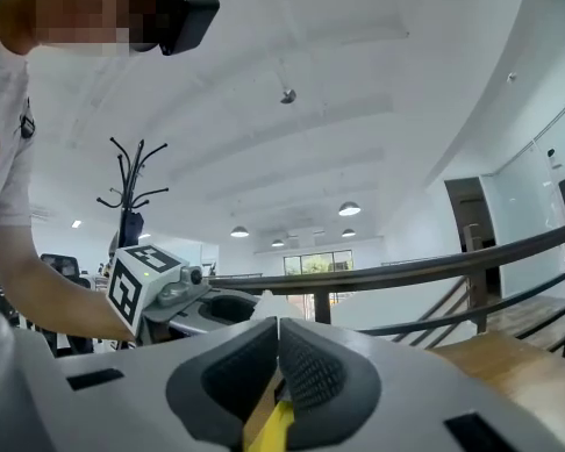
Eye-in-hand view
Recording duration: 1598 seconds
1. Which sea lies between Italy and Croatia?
The Adriatic Sea lies between Italy and Croatia.
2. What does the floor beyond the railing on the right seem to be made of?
Wood or wood-look flooring
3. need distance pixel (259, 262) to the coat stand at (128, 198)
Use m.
7.96
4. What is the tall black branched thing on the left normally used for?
Hanging coats and hats
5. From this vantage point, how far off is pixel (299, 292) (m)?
0.69
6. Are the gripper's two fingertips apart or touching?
Touching
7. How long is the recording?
1598 seconds
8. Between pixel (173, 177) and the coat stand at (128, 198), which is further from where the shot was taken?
pixel (173, 177)
